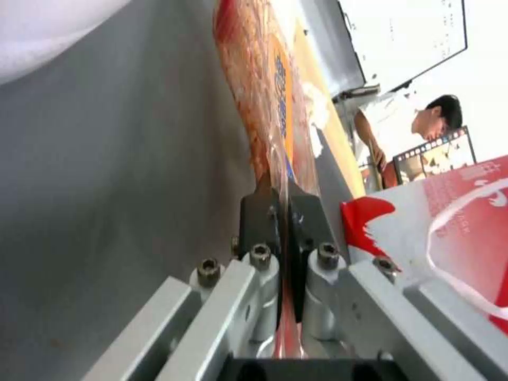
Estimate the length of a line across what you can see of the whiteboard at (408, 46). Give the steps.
True size ≈ 115.6 cm
Endpoints: (353, 46), (466, 46)
Size in the image = 466 - 353 = 113 px
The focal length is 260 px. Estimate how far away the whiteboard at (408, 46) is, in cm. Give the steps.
Depth = focal length × true size / size in the image = 260 × 115.6 / 113 = 266.0 cm
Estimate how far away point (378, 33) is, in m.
2.66
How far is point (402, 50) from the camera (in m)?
2.76
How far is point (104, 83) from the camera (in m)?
0.11
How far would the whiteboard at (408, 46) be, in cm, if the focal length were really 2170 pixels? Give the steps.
Depth = focal length × true size / size in the image = 2170 × 115.6 / 113 = 2219.9 cm
